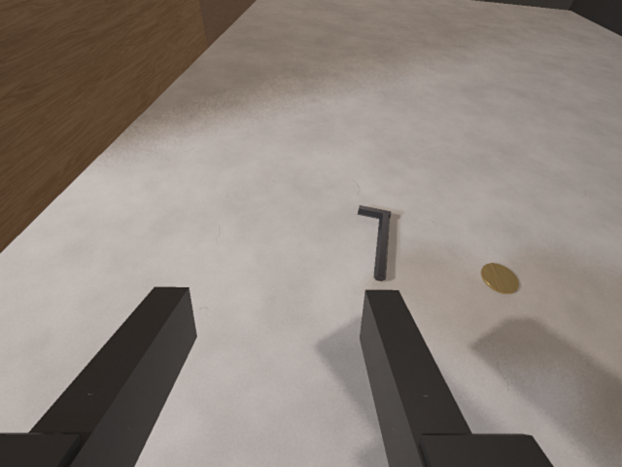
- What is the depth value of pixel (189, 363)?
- I'd say 6.1 inches.
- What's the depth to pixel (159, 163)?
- The depth is 10.4 inches.
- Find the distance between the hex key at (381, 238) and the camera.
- Depth: 8.4 inches.
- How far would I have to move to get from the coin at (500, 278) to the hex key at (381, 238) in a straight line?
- Around 3.4 inches, point to point.
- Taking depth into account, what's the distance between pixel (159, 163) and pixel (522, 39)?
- Around 30.5 inches.
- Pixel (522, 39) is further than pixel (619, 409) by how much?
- Pixel (522, 39) is 18.3 inches farther back.
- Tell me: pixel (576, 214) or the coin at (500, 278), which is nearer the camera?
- Pretty sure it's the coin at (500, 278).
